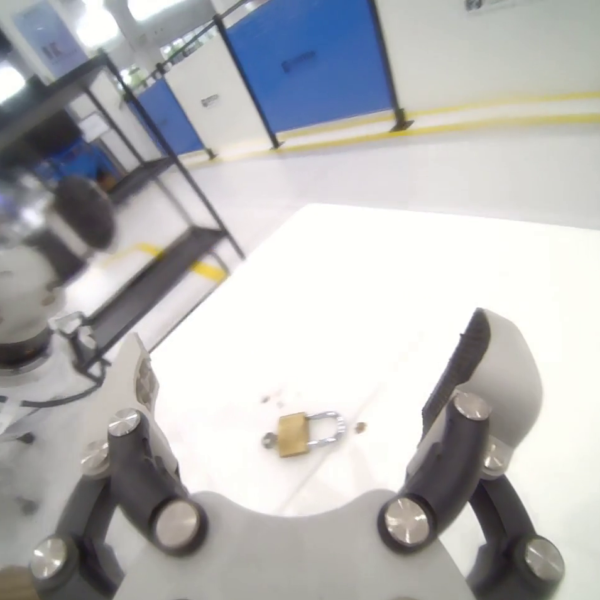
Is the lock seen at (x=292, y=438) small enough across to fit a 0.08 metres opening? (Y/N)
Y
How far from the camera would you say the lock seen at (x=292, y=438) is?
33.4 centimetres
